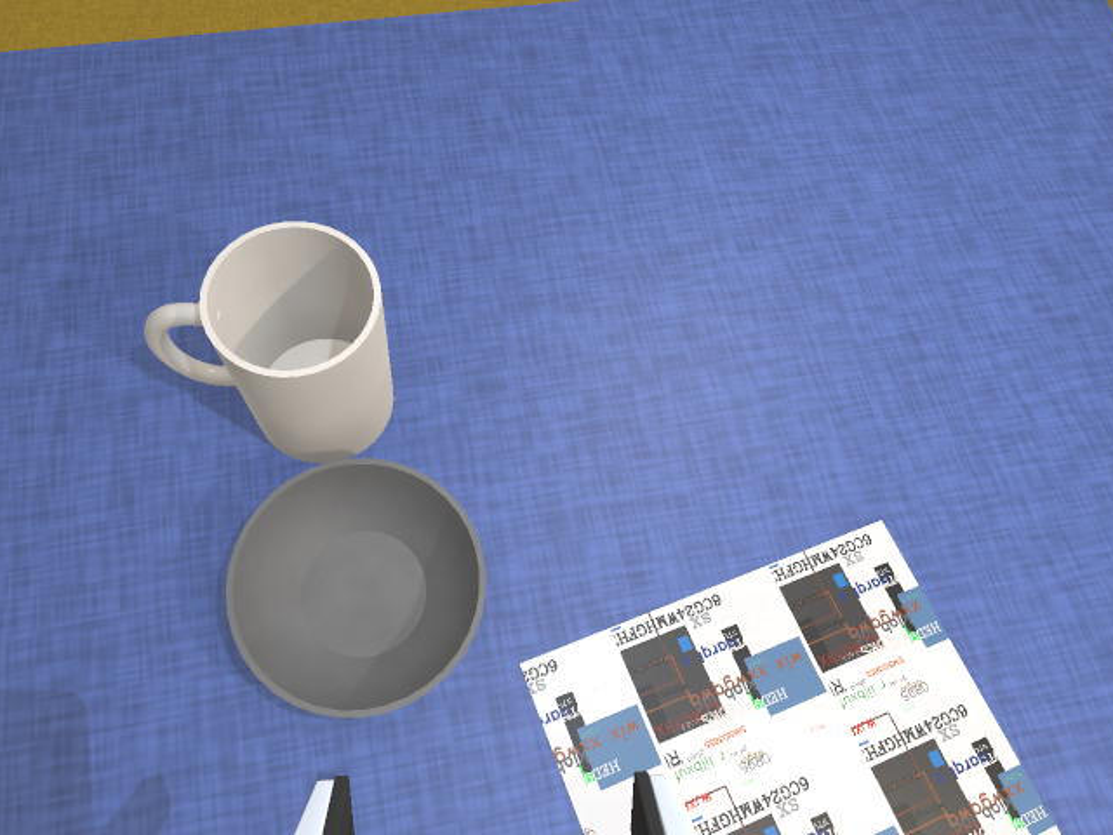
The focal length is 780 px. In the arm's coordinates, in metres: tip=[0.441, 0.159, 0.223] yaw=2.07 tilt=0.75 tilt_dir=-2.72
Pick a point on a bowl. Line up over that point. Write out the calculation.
Bowl: pixel (355, 587)
Spot straight below the gripper: (452, 753)
Error right in the picture ≈ -0.048 m
Error up in the picture ≈ 0.076 m
Picture right, in the arm's axes = (cos(yaw), sin(yaw)) = (cos(2.07), sin(2.07)) = (-0.479, 0.878)
Picture up, in the arm's axes = (-sin(yaw), cos(yaw)) = (-0.878, -0.479)
Move = error right × picture right + error up × picture up = -0.048 × (-0.479, 0.878) + 0.076 × (-0.878, -0.479) = (-0.044, -0.079) m
New position = tip + move = (0.441, 0.159) + (-0.044, -0.079) = (0.397, 0.080) m
Length of the move = √((-0.044)² + (-0.079)²) = 0.090 m
Lined up to begin with (within 0.02 m)? 0.090 ≥ 0.02, so no
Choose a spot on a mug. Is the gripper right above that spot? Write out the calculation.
Mug: pixel (293, 324)
Spot straight below the gripper: (452, 753)
Error right in the picture ≈ -0.084 m
Error up in the picture ≈ 0.211 m
Picture right, in the arm's axes = (cos(yaw), sin(yaw)) = (cos(2.07), sin(2.07)) = (-0.479, 0.878)
Picture up, in the arm's axes = (-sin(yaw), cos(yaw)) = (-0.878, -0.479)
Move = error right × picture right + error up × picture up = -0.084 × (-0.479, 0.878) + 0.211 × (-0.878, -0.479) = (-0.145, -0.175) m
New position = tip + move = (0.441, 0.159) + (-0.145, -0.175) = (0.296, -0.016) m
Length of the move = √((-0.145)² + (-0.175)²) = 0.227 m
Lined up (within 0.02 m)? 0.227 ≥ 0.02, so no
